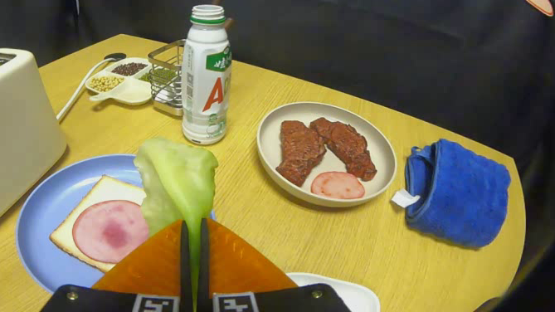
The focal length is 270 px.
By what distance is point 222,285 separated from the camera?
8.8 cm

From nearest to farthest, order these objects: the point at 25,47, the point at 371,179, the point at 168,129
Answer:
the point at 371,179, the point at 168,129, the point at 25,47

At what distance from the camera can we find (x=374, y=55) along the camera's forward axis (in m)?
0.538

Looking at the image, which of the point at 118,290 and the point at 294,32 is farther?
the point at 294,32

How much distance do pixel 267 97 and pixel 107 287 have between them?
47.2 cm

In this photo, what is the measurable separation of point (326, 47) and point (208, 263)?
0.580m

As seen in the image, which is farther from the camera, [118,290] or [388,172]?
[388,172]

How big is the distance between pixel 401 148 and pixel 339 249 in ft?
0.814

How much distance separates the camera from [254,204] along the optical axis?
1.022ft

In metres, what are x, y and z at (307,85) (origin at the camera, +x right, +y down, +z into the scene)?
(0.071, -0.172, 0.567)

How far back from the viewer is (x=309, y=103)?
444mm

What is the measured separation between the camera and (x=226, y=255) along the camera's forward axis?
110 mm

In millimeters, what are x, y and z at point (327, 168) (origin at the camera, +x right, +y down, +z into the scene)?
(70, 22, 368)

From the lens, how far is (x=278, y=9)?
0.516 metres

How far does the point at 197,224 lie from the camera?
0.137 m

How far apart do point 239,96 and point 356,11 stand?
337mm

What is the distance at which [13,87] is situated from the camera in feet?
0.522

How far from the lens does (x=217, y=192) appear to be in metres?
0.318

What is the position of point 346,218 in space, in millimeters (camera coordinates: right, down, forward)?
(89, 89, 314)

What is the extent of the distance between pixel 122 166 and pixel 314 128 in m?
0.287

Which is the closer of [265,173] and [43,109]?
[43,109]

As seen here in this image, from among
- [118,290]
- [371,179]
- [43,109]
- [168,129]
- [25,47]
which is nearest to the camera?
[118,290]

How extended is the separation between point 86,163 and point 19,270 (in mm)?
176
